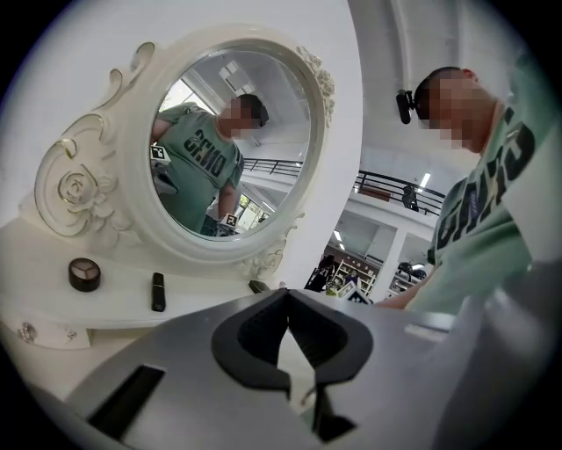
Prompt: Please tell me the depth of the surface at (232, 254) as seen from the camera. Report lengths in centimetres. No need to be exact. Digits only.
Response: 33

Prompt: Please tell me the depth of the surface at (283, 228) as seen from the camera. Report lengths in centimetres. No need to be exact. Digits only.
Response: 46

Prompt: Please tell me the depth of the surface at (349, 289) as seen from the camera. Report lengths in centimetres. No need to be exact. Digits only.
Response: 30

